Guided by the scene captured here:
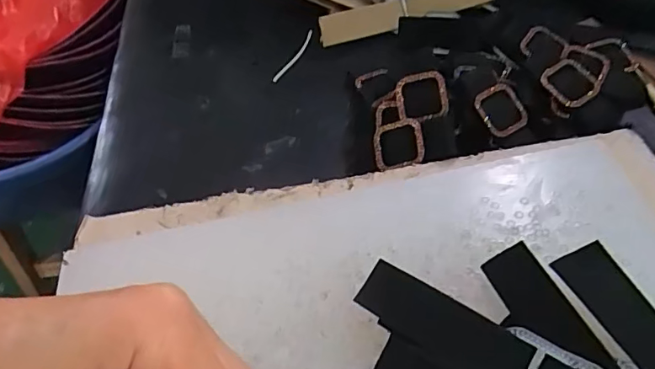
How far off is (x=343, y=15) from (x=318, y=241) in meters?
0.207

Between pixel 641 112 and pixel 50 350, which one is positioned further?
pixel 641 112

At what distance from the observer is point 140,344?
0.131m

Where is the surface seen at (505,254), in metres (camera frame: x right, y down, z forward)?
(0.070, 0.028, 0.203)

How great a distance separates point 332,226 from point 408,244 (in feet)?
0.116

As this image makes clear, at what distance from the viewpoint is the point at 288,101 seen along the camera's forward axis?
35.1cm

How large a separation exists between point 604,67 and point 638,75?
29 mm

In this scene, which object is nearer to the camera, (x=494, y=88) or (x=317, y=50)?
(x=494, y=88)

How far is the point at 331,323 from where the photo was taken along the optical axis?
0.200m

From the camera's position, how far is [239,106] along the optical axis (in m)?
0.355

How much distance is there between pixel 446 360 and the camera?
0.174m

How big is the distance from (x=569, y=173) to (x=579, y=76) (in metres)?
0.094

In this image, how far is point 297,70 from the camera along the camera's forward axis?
0.370m

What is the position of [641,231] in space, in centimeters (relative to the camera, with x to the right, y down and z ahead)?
(13.3, 2.0, 21.9)

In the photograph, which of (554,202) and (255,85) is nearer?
(554,202)

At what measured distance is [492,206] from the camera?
0.227 m

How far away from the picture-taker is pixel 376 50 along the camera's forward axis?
1.211ft

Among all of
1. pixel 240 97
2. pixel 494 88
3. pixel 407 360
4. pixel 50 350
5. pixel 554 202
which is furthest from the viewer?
pixel 240 97

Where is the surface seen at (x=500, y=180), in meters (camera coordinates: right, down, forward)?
(0.080, -0.002, 0.238)

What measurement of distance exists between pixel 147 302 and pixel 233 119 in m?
0.223

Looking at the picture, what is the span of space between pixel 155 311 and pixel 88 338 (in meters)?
0.017

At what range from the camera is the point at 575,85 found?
298mm

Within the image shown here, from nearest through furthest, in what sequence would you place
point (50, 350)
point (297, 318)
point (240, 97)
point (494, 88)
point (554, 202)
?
point (50, 350)
point (297, 318)
point (554, 202)
point (494, 88)
point (240, 97)
